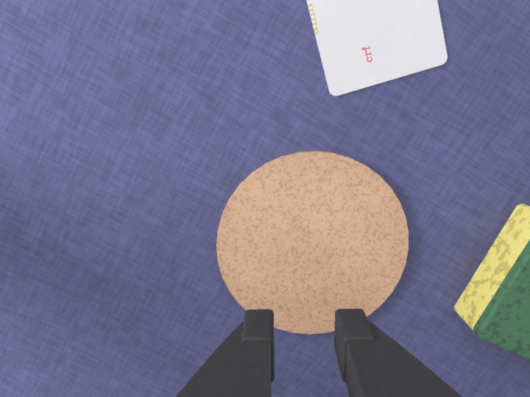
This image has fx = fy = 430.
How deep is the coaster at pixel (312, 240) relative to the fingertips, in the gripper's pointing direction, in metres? approx. 0.069 metres
